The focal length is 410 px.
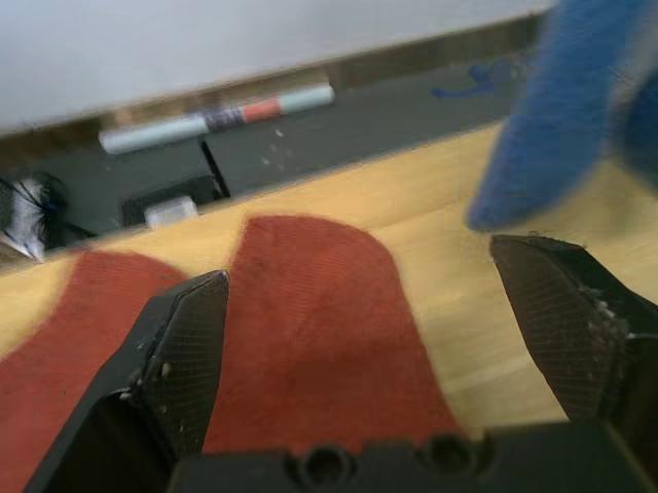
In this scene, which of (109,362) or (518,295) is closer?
(109,362)

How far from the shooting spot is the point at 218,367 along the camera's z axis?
0.302 feet

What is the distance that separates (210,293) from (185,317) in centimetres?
1.6

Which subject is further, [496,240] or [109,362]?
[496,240]

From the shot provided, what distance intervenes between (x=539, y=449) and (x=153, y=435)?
5.7 centimetres

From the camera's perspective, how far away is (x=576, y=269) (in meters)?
0.074

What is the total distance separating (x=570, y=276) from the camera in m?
0.073

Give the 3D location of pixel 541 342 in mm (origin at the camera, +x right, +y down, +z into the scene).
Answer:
(45, 22, 86)

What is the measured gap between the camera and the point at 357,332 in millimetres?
154

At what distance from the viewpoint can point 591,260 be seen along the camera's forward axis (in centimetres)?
7.7

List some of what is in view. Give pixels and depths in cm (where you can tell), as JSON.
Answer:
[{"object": "red sock", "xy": [307, 318], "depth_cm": 15.4}, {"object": "marker", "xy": [216, 115]}]

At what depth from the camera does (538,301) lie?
0.085 metres

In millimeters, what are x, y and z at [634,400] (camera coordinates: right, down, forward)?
(47, 24, 62)

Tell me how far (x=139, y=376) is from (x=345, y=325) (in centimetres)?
10.0

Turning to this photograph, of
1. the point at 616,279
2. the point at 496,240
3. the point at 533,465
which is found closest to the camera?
the point at 533,465

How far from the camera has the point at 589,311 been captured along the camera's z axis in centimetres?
6.7

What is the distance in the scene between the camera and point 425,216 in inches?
7.52
